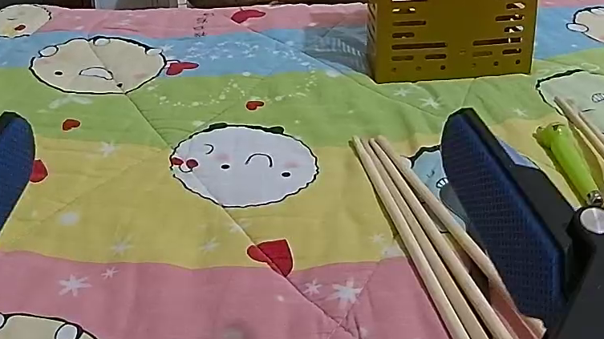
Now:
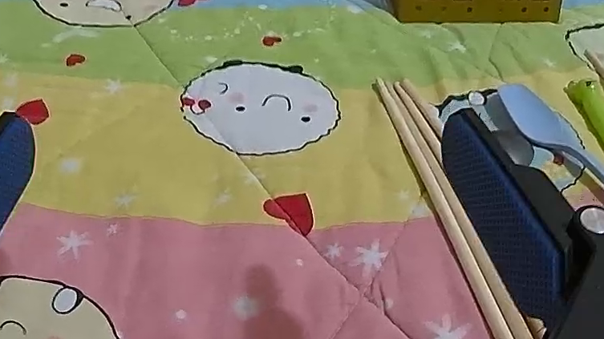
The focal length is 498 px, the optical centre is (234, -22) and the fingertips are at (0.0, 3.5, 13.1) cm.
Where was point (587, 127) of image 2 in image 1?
[555, 168]
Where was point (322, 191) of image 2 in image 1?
[301, 236]
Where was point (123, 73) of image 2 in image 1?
[116, 136]
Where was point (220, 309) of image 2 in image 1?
out of view
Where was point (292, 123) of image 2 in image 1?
[273, 178]
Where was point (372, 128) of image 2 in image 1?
[348, 180]
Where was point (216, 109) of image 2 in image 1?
[203, 167]
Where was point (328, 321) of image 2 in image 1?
out of view
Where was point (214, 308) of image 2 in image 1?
out of view
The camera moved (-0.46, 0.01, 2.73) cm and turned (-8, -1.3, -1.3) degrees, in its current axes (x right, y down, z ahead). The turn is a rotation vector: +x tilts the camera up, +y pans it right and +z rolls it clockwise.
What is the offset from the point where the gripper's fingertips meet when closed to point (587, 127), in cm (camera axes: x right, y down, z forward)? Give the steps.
Same point in image 1: (555, 168)
Lens distortion: too large to triangulate
Depth by eye ≈ 22.9 cm
Right of the camera ≈ 20.8 cm
Down from the camera ≈ 8.8 cm
From the fingertips = (right, down, depth) - fingertips = (20.8, 8.8, 22.9) - (0.0, 3.5, 13.1) = (20.8, 5.3, 9.8) cm
Would closing now pinch that exact spot? no
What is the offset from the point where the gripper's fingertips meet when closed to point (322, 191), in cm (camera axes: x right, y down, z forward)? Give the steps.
Same point in image 1: (301, 236)
Lens distortion: too large to triangulate
Depth by eye ≈ 21.8 cm
Right of the camera ≈ 4.1 cm
Down from the camera ≈ 10.1 cm
From the fingertips = (right, down, depth) - fingertips = (4.1, 10.1, 21.8) - (0.0, 3.5, 13.1) = (4.1, 6.6, 8.7) cm
Would closing now pinch that exact spot? no
